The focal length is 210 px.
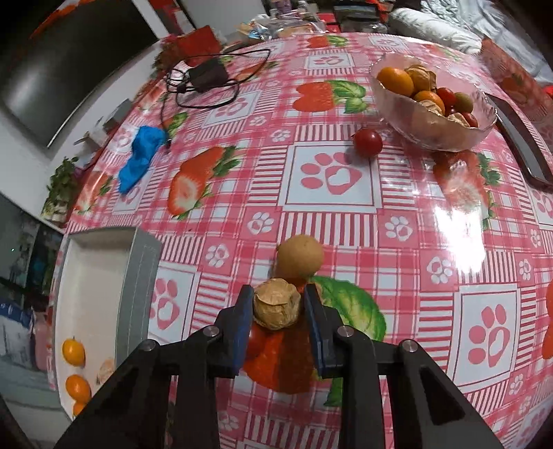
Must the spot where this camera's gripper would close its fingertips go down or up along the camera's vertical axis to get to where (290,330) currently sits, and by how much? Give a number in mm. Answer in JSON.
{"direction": "down", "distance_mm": 21}

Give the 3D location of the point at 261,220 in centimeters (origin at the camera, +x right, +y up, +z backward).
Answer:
(-1.3, 1.2, -15.6)

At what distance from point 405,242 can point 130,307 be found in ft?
0.68

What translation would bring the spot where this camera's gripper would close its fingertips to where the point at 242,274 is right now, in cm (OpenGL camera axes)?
(-2.6, 1.0, -1.4)

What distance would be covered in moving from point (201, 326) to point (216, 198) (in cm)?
10.5

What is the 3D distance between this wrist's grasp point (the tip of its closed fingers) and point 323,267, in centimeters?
3.2

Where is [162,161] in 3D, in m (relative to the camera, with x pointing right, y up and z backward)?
(-0.152, 0.097, -0.236)

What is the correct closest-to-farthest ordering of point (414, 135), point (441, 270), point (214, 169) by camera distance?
point (441, 270)
point (414, 135)
point (214, 169)

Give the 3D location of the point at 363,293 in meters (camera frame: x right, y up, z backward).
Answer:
(0.050, -0.034, -0.117)

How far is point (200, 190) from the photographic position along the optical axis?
0.619 feet

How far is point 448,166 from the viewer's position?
0.424 ft

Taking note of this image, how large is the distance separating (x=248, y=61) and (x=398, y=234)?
1.365 feet

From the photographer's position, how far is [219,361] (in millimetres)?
65

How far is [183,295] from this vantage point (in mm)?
150

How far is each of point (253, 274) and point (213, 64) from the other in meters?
0.36

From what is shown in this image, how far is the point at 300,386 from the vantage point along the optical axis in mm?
104

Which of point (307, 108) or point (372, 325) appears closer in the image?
point (372, 325)

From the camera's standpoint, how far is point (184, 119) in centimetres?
27.0

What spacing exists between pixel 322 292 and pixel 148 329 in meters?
0.15

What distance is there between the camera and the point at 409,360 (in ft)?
0.18

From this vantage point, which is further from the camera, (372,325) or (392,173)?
(392,173)

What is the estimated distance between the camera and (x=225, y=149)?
0.666 feet

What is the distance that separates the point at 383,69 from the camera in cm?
12.4

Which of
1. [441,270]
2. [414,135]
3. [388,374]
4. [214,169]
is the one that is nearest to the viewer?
[388,374]

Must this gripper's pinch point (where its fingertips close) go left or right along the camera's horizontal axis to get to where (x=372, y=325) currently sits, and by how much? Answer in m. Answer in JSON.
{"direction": "right", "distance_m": 0.053}

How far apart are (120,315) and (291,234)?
144mm

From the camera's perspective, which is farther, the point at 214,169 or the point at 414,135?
the point at 214,169
